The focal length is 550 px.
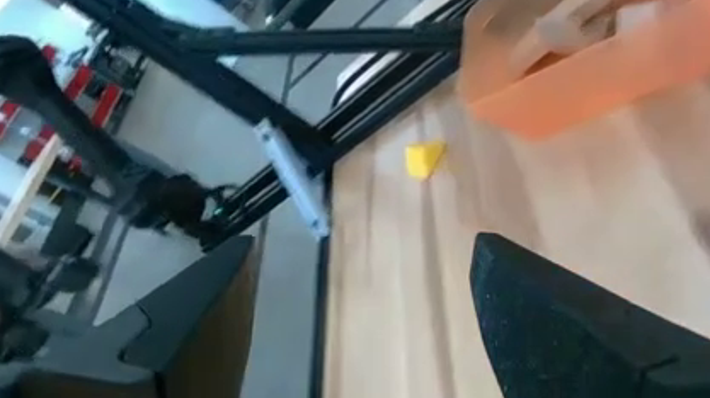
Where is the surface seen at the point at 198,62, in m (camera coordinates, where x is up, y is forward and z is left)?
(0.150, 0.583, 0.172)

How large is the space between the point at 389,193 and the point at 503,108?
0.18 meters

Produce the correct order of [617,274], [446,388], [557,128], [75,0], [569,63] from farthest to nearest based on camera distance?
[75,0] → [557,128] → [446,388] → [569,63] → [617,274]

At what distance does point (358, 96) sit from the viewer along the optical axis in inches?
27.31

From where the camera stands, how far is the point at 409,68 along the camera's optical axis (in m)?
0.63

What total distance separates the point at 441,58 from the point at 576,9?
0.17m

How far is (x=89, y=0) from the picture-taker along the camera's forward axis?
516 mm

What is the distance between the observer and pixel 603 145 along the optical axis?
40.5 cm

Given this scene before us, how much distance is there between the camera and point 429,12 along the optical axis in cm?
69.7

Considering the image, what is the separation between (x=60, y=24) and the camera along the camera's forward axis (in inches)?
178.94

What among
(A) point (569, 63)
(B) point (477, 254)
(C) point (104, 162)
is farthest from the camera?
(C) point (104, 162)

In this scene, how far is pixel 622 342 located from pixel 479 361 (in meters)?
0.35

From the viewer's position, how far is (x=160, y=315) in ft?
0.23

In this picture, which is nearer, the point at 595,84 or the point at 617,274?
the point at 617,274

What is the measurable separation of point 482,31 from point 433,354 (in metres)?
0.28

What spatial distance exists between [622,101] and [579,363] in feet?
1.24

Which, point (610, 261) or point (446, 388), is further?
point (446, 388)

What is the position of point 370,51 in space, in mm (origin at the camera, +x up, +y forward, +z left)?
(156, 577, -15)

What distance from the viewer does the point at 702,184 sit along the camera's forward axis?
340 mm

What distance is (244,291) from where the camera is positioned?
92 mm

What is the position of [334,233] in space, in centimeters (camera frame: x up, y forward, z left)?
(-3.8, 61.6, 2.4)

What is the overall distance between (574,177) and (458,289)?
120 millimetres

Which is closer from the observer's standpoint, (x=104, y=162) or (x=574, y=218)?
(x=574, y=218)
